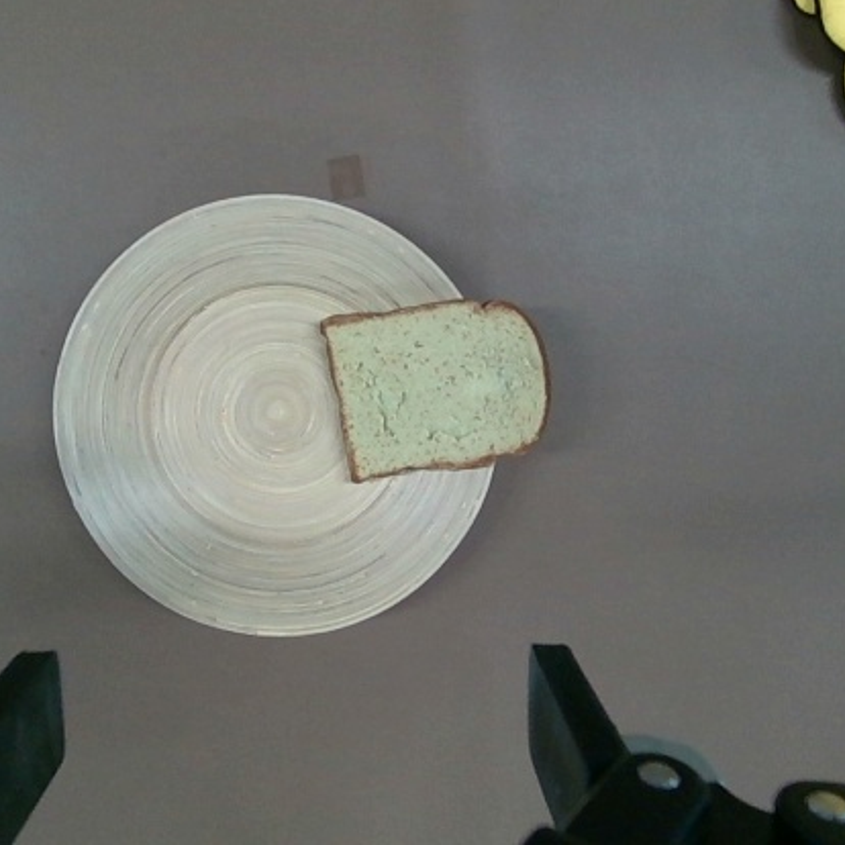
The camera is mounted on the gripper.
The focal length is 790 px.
- Going by the image alone, is the plate at <194, 407> on the right or the left of the bread at <439, 384>?
- left
- Would you say the brown crust at <486, 305> sits to the right of the claw? (Y/N)
- Y
- Suppose the gripper extends 30 inches forward. Do the fingertips end up beyond the point level with the bread at <439, 384>? (Y/N)
- Y
- Which vertical direction in the image takes the gripper toward the bread at <439, 384>, down or up?
- up
- If the gripper moves 8 inches straight forward, do its fingertips undershoot the position level with the brown crust at <486, 305>? (Y/N)
- Y
